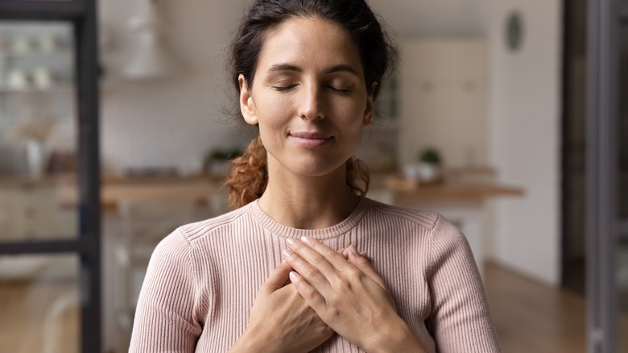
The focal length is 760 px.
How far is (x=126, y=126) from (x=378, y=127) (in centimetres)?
630

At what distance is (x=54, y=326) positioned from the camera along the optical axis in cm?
235

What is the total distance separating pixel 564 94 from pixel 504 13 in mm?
1324

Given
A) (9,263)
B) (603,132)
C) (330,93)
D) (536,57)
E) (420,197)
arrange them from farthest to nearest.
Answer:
(536,57)
(420,197)
(603,132)
(9,263)
(330,93)

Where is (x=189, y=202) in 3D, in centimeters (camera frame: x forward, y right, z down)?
(468, -77, 16)

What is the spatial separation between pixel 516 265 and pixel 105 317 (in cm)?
391

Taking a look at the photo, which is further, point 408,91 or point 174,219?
point 408,91

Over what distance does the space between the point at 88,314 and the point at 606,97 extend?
6.53 feet

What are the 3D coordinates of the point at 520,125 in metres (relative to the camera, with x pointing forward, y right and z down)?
(6.76, 1.84, -0.46)

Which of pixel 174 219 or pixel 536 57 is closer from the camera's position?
pixel 174 219

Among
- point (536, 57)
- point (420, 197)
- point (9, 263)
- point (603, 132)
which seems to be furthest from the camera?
point (536, 57)

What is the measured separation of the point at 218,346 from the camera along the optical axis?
0.94 m

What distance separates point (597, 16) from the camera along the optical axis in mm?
2838

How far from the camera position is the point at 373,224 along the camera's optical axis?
1.02 meters

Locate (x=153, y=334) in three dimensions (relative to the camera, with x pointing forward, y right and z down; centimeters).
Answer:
(93, -20, 19)

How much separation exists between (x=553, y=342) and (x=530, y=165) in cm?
241

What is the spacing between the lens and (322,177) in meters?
0.99

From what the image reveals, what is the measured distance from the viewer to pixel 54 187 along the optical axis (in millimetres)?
2275

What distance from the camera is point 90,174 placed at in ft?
7.27

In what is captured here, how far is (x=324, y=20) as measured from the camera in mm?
918

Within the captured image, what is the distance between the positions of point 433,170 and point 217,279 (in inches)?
155

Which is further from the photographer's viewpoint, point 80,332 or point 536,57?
point 536,57

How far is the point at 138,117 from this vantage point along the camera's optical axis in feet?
23.5
